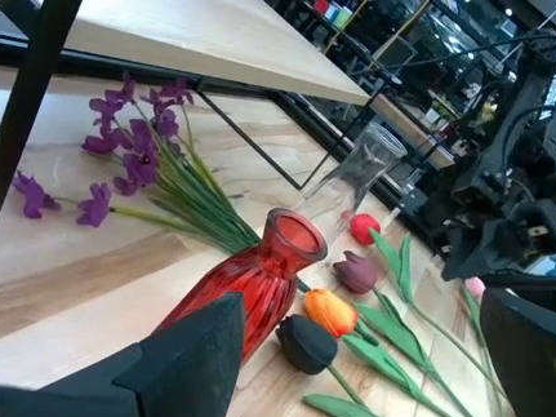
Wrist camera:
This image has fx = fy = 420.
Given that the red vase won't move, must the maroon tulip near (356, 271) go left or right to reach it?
left
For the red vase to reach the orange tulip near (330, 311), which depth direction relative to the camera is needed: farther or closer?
farther
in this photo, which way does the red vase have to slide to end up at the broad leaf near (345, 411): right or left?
right
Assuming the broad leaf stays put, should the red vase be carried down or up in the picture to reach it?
down
